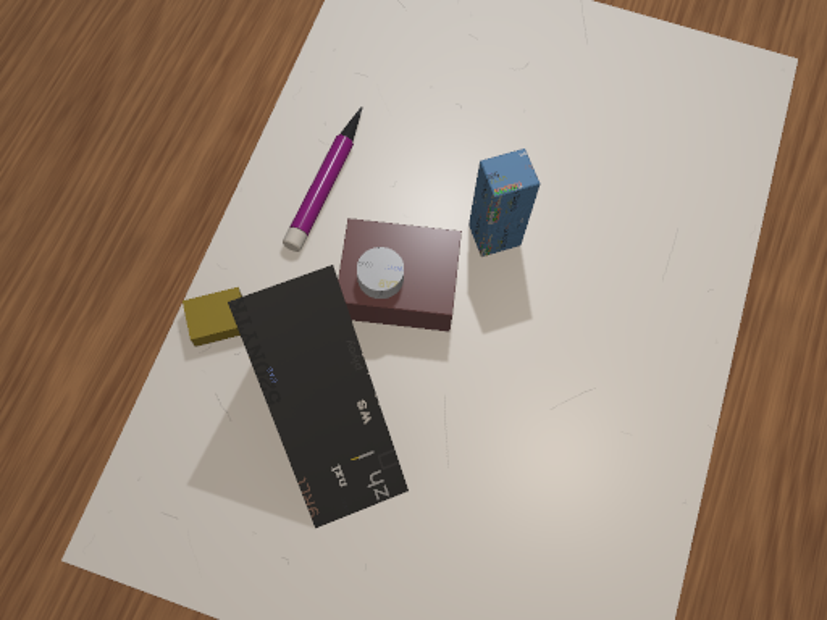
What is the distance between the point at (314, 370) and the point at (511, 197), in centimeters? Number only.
16.1
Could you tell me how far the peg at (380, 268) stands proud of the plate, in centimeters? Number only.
1.4
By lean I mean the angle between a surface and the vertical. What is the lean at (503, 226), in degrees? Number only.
0
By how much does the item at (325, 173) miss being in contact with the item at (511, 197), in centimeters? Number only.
10.0
